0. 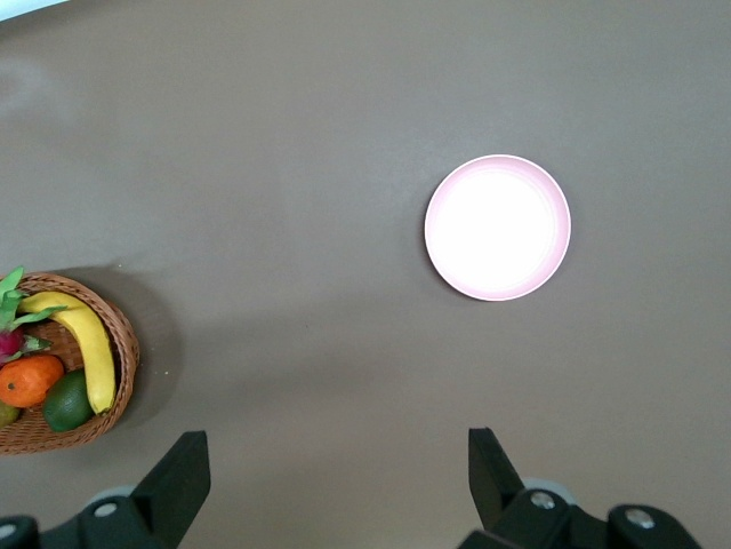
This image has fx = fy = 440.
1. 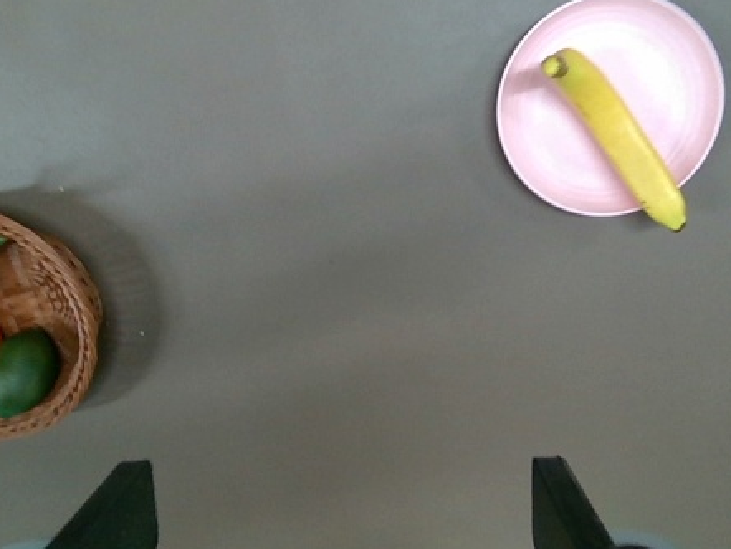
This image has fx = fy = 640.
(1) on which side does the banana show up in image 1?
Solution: Right
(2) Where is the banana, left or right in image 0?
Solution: Left
